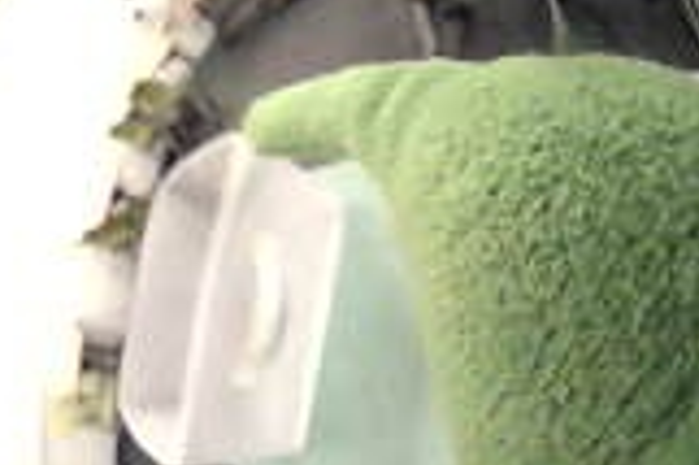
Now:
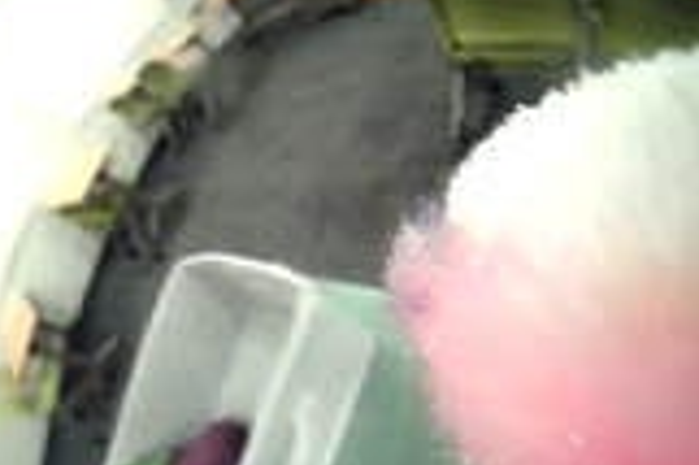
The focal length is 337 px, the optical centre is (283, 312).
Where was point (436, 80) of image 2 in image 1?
[407, 24]
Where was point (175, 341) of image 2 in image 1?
[163, 255]
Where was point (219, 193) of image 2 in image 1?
hidden
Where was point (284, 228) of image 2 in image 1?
hidden
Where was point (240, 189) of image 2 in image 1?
hidden
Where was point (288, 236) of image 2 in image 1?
hidden
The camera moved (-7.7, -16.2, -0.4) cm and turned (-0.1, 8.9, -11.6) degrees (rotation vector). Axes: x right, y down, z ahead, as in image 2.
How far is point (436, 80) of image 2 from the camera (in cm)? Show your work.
Same point in image 1: (407, 24)
Lens distortion: too large to triangulate
Depth by eye ≈ 142.2 cm
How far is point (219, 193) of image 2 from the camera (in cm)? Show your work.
Same point in image 1: hidden, so can't triangulate
Depth by eye ≈ 196.0 cm
